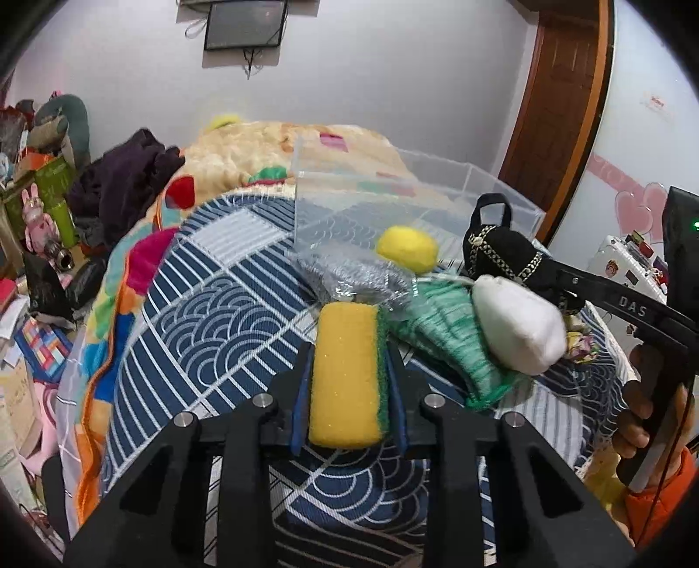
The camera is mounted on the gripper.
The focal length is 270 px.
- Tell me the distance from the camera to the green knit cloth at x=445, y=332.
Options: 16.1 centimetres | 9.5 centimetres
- 16.1 centimetres
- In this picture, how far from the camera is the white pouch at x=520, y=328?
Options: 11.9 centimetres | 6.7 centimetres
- 11.9 centimetres
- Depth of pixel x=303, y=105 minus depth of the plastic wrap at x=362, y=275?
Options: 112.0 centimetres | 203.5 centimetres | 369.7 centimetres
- 112.0 centimetres
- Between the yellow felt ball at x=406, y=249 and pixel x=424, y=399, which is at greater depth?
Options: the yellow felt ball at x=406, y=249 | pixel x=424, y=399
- the yellow felt ball at x=406, y=249
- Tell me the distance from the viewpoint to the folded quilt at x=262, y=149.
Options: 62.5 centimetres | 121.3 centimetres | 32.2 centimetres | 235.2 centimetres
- 62.5 centimetres
